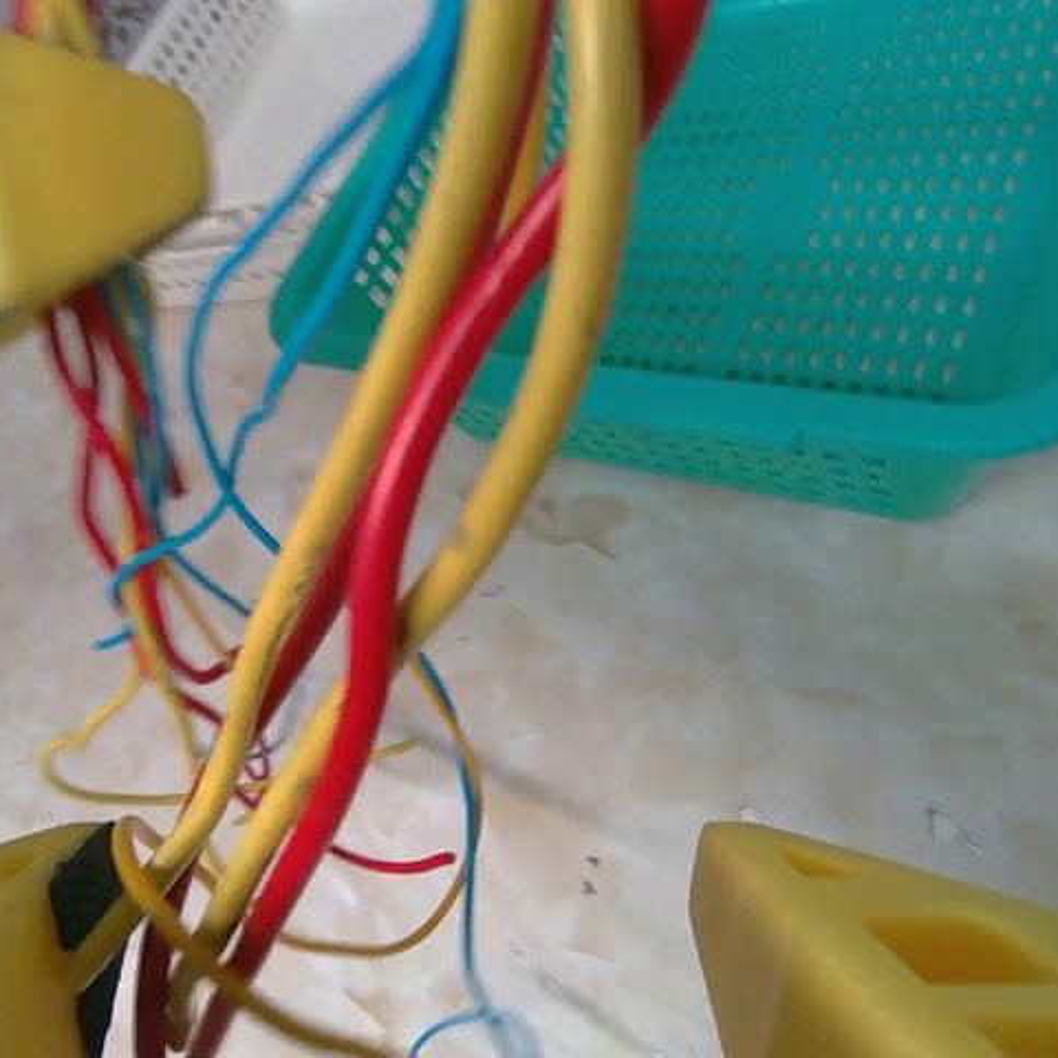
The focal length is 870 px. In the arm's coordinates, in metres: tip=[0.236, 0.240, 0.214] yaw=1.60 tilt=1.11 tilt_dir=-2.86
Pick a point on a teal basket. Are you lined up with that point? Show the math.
Teal basket: at (860, 307)
Where the gripper would land, going straight down: (724, 1023)
Error right in the image ≈ 0.102 m
Error up in the image ≈ 0.236 m
Image right, in the arm's axes = (cos(yaw), sin(yaw)) = (cos(1.60), sin(1.60)) = (-0.029, 1.000)
Image up, in the arm's axes = (-sin(yaw), cos(yaw)) = (-1.000, -0.029)
Move = error right * image right + error up * image up = 0.102 * (-0.029, 1.000) + 0.236 * (-1.000, -0.029) = (-0.239, 0.095) m
New position = tip + move = (0.236, 0.240) + (-0.239, 0.095) = (-0.003, 0.335) m
Length of the move = sqrt((-0.239)^2 + 0.095^2) = 0.257 m
Lined up (within 0.02 m)? 0.257 >= 0.02, so no
